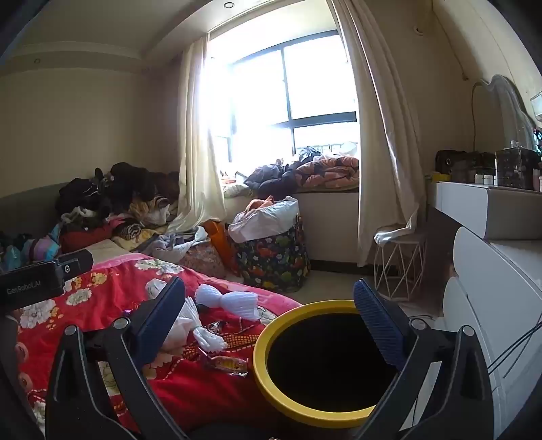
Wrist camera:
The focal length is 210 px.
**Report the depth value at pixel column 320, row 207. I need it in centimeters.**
154

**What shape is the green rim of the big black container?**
The rim is yellow, and it's round

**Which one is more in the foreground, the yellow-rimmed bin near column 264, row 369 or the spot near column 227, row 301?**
yellow-rimmed bin

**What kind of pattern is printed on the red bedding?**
Floral

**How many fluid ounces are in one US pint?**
16 fluid ounces

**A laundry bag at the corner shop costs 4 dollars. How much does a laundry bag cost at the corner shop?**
4 dollars

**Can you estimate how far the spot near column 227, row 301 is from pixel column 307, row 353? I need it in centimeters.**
21

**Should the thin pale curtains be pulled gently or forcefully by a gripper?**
Gently

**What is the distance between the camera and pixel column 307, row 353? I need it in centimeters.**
38

